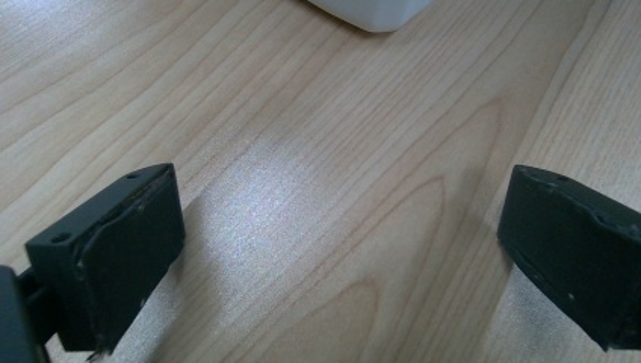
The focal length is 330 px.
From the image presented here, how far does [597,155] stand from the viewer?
11.2cm

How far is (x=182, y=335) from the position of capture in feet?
0.287

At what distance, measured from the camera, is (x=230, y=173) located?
10.6cm

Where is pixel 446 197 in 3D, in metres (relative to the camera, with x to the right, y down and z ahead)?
(0.040, 0.005, 0.104)

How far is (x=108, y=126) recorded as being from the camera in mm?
112

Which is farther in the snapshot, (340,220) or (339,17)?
(339,17)

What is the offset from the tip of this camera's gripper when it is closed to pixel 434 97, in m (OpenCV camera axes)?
(0.032, -0.033, 0.008)

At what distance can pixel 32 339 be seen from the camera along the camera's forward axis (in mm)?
46

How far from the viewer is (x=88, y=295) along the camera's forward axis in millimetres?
57

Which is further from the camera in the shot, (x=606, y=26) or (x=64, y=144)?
(x=606, y=26)

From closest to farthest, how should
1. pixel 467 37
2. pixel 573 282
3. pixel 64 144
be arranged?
pixel 573 282, pixel 64 144, pixel 467 37

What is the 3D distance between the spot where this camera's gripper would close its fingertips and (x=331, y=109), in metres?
0.029

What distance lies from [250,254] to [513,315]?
76 millimetres

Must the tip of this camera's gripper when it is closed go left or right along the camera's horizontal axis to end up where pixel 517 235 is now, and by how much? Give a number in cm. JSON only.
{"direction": "right", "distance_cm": 3.9}

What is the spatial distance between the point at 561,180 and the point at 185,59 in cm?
12.6

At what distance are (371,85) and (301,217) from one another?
0.184ft

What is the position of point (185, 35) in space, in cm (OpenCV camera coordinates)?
(-5.4, -5.8, 12.9)

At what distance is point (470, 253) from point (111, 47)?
148mm

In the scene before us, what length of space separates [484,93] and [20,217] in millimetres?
159

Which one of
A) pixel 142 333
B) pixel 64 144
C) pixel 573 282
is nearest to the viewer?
pixel 573 282

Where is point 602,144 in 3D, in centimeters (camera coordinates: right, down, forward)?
(9.8, -1.3, 11.3)

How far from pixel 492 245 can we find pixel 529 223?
0.079ft

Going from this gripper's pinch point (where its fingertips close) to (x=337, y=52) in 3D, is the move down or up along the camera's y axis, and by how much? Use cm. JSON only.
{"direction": "up", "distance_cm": 5.2}

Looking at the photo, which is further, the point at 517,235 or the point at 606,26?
the point at 606,26

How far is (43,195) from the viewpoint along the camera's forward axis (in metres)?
0.102

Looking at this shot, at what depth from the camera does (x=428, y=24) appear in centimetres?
13.4

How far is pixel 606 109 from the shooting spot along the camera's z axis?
11.9 cm
